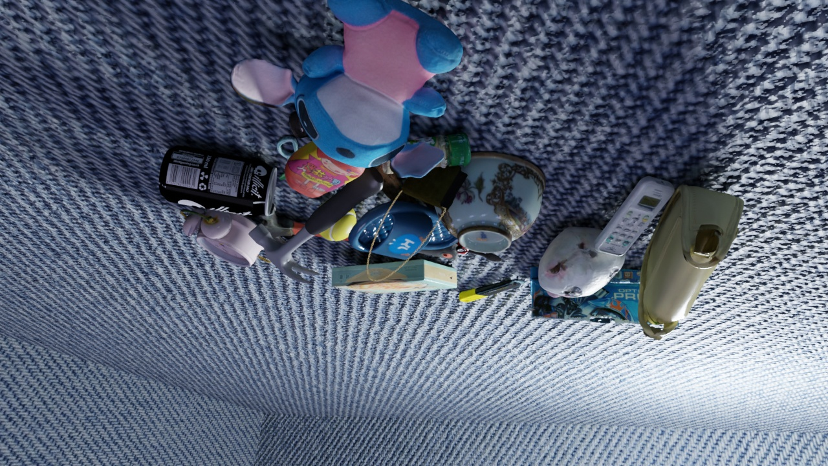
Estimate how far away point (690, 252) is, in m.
0.756
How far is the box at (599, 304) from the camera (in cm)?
105.5
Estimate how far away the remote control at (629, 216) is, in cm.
81.7
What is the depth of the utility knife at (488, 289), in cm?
118.7
